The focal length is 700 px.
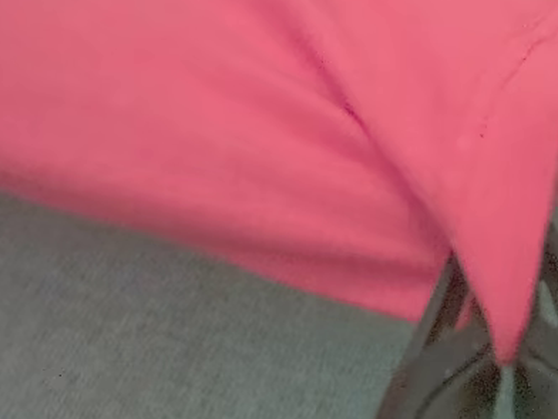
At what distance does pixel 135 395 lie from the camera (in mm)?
172

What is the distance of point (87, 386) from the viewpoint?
6.88 inches

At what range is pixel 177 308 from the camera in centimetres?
18.2

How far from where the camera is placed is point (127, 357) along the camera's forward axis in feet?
0.580

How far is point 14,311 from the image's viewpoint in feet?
0.616

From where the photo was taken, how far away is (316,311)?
0.577 ft

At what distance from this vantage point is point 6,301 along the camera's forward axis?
0.190m

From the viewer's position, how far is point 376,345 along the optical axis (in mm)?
169

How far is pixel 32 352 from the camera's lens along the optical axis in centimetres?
18.1

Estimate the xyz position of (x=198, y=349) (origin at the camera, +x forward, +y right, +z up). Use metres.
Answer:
(0.175, -0.017, -0.032)
